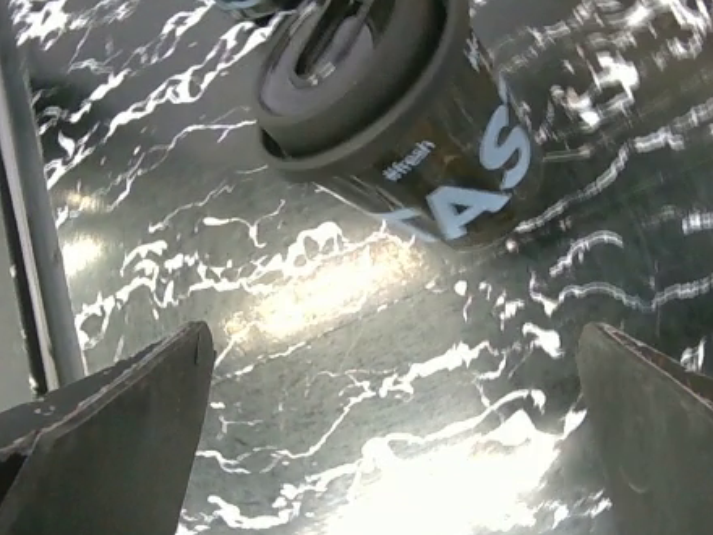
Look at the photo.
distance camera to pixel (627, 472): 11.6 cm
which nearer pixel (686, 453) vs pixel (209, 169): Pixel (686, 453)
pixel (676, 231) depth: 31.3 cm
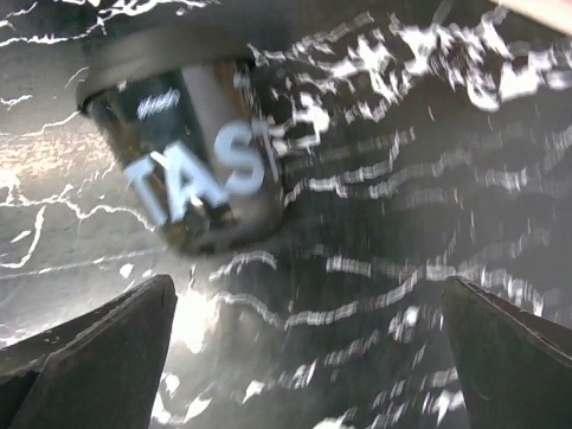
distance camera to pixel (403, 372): 27.5 cm
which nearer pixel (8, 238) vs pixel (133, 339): Pixel (133, 339)
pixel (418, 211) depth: 28.6 cm
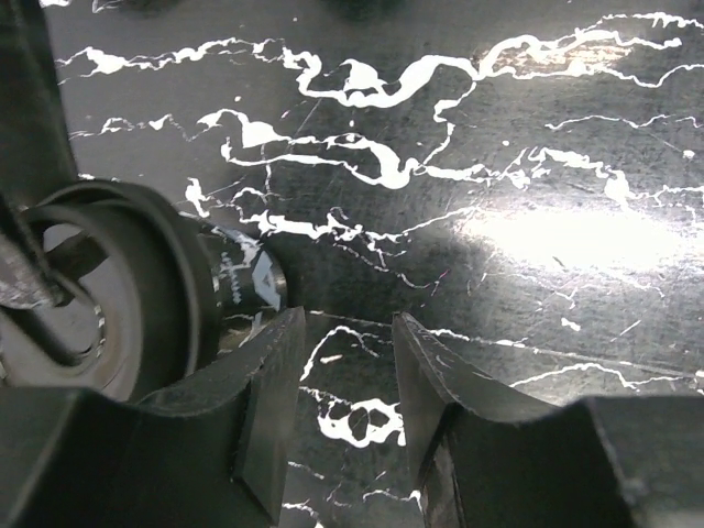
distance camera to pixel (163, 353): 12.1 cm
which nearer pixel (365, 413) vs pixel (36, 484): Pixel (36, 484)
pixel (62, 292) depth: 13.0 cm
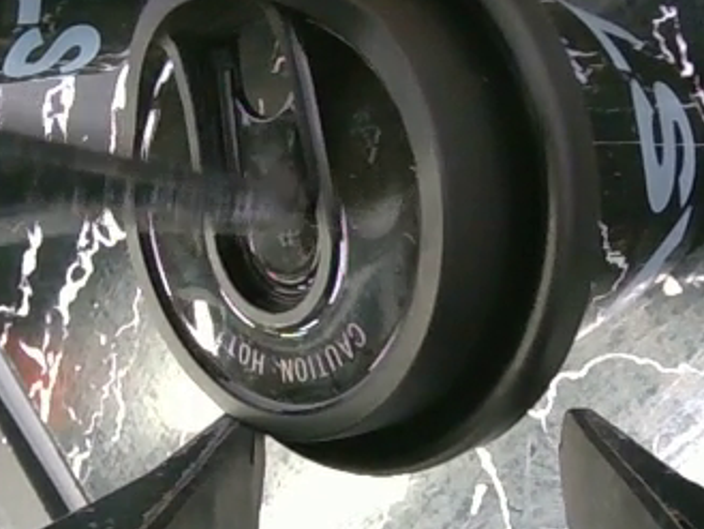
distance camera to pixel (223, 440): 12.5 cm
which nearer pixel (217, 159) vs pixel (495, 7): Pixel (495, 7)
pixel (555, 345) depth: 11.4 cm
